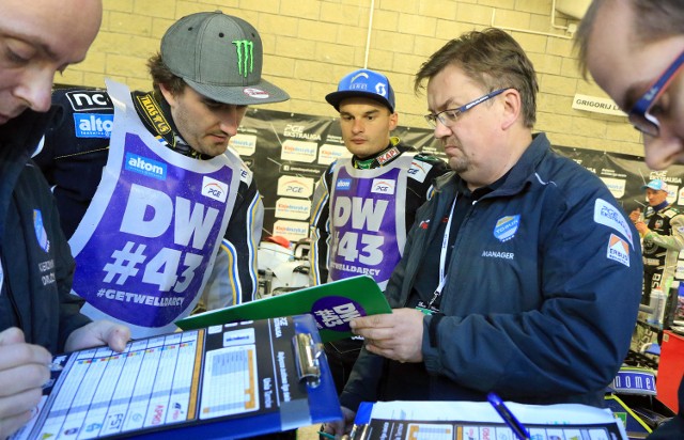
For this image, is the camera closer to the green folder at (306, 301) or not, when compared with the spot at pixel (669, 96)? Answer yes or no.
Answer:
no
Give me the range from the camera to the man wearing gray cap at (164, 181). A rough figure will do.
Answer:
about 207 centimeters
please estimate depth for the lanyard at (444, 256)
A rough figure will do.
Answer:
about 181 centimeters
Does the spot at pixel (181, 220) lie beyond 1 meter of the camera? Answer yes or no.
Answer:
yes
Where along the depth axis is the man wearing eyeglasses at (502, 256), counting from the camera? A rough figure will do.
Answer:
about 169 centimeters
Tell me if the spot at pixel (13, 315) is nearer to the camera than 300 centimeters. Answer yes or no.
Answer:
yes
